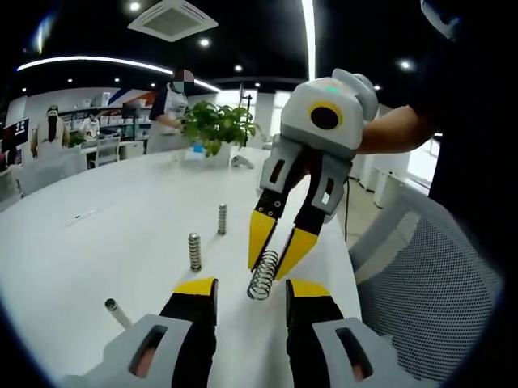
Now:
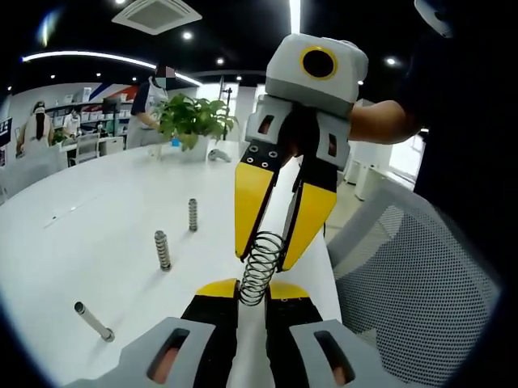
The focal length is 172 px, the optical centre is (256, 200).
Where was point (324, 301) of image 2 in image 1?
[344, 300]
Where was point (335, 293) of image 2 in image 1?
[356, 294]
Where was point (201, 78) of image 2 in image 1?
[220, 84]
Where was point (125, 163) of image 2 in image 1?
[148, 168]
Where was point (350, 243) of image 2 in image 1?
[370, 248]
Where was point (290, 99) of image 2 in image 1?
moved
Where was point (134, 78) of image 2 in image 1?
[153, 84]
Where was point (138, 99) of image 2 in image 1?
[157, 104]
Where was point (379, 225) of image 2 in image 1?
[396, 231]
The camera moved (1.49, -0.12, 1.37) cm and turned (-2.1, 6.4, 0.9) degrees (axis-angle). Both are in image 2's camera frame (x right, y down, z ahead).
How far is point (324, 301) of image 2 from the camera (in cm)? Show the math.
Match in image 1: (344, 300)
Lens distortion: too large to triangulate
Depth by eye: about 17.7 cm
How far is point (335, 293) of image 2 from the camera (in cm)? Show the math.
Match in image 1: (356, 294)
Lens distortion: too large to triangulate
Depth by eye: about 18.8 cm
